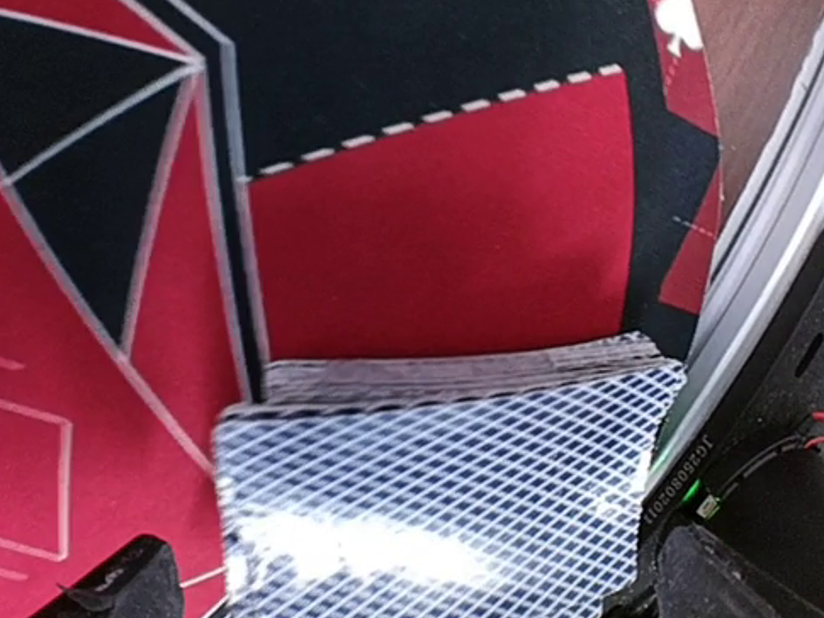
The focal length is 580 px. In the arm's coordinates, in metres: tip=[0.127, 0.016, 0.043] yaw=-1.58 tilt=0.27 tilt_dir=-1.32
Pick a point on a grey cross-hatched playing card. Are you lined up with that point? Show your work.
Grey cross-hatched playing card: pixel (427, 508)
Spot straight below the gripper: (404, 537)
Error right in the picture ≈ 0.005 m
Error up in the picture ≈ 0.005 m
Picture right, in the arm's axes = (cos(yaw), sin(yaw)) = (cos(-1.58), sin(-1.58)) = (-0.009, -1.000)
Picture up, in the arm's axes = (-sin(yaw), cos(yaw)) = (1.000, -0.009)
Move = error right * picture right + error up * picture up = 0.005 * (-0.009, -1.000) + 0.005 * (1.000, -0.009) = (0.005, -0.005) m
Goal = tip + move = (0.127, 0.016) + (0.005, -0.005) = (0.132, 0.011) m
Distance to move = sqrt(0.005^2 + (-0.005)^2) = 0.007 m
Lined up (within 0.02 m)? 0.007 < 0.02, so yes
